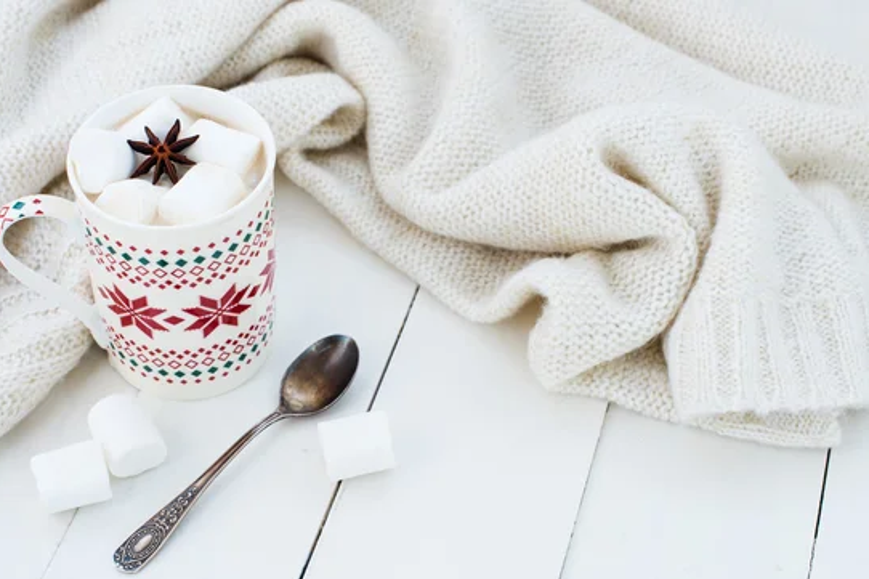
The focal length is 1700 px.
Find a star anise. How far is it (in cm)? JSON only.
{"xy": [162, 153], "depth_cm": 62.7}
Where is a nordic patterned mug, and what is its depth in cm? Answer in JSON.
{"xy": [170, 271], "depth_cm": 61.0}
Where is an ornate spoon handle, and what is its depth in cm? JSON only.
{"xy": [178, 507], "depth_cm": 63.1}
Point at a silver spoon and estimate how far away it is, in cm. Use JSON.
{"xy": [297, 400], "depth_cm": 66.7}
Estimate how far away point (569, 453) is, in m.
0.67
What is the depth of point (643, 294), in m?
0.67
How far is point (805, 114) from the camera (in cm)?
71.5
